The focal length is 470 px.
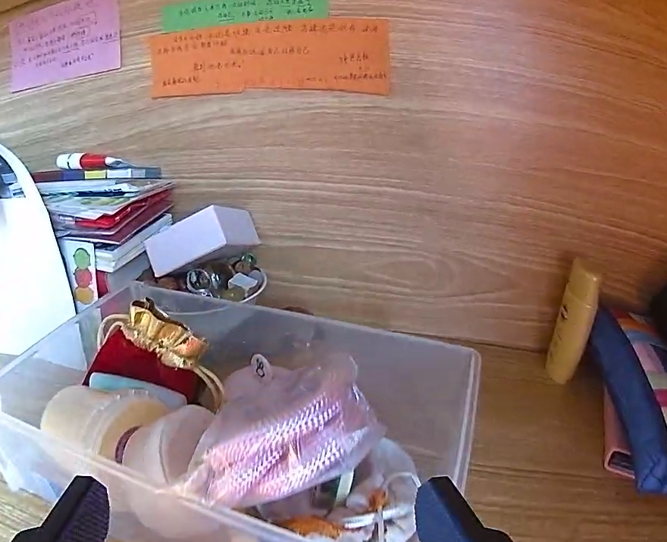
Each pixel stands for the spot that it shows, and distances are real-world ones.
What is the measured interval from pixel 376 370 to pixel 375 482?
103mm

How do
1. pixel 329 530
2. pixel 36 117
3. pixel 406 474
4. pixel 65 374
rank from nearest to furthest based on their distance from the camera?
pixel 329 530 → pixel 406 474 → pixel 65 374 → pixel 36 117

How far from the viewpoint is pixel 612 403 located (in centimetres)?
30.8

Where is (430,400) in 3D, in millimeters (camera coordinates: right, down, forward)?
(63, 79, 285)

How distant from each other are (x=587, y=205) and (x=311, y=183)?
23.7 cm

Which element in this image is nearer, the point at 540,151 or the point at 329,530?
the point at 329,530

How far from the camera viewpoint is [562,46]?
315 millimetres

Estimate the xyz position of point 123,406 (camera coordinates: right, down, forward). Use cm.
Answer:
(-10.5, 6.6, 21.1)

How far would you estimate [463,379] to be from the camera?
26.7 centimetres

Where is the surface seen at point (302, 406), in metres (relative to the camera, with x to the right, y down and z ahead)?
(-0.011, 0.048, 0.160)

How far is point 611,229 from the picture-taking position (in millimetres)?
357

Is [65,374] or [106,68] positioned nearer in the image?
[65,374]

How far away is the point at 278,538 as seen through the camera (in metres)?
0.145

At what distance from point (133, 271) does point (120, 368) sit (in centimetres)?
12.8

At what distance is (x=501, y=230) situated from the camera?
0.382 metres

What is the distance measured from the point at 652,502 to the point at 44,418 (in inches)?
15.74

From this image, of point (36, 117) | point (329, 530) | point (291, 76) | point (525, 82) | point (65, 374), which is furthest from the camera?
point (36, 117)

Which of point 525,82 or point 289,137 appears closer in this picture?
point 525,82

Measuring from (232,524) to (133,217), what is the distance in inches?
10.75

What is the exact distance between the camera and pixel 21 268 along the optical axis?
1.068 ft

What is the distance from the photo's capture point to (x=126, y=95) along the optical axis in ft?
1.286

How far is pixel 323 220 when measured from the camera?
0.409 metres

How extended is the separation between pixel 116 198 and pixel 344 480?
272mm
